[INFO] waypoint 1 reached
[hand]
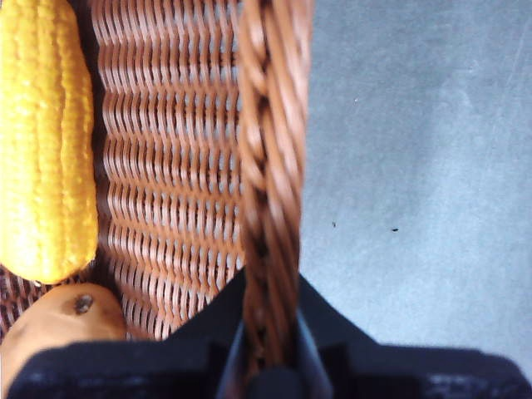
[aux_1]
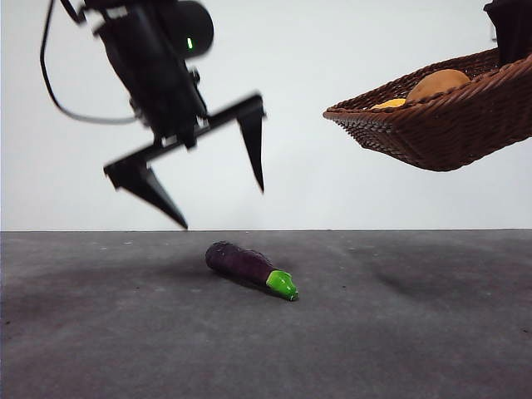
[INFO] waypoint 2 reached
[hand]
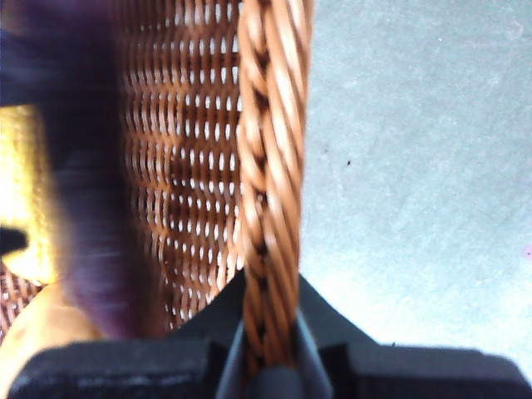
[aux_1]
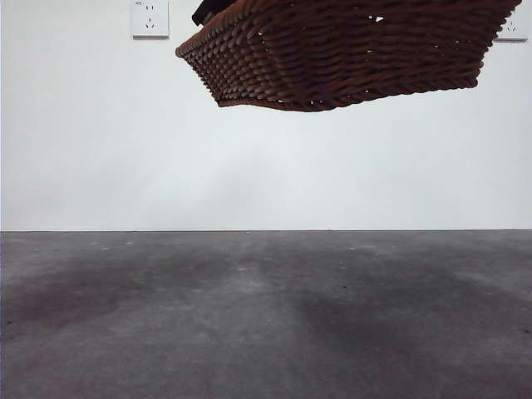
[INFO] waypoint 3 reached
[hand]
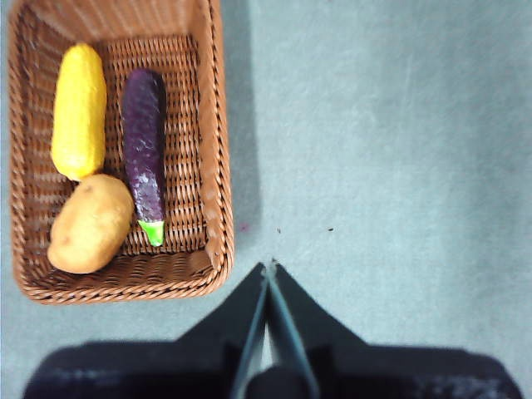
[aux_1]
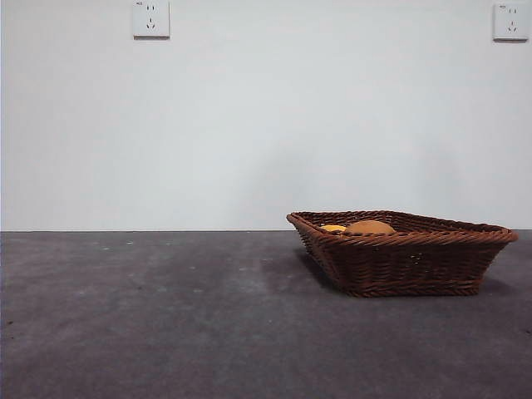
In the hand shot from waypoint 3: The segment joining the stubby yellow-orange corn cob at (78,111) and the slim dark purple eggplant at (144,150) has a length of 6.8 centimetres.
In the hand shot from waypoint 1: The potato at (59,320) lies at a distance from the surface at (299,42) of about 18.1 centimetres.
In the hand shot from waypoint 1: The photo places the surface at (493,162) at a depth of 32.1 centimetres.
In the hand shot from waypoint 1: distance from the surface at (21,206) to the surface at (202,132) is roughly 9.7 centimetres
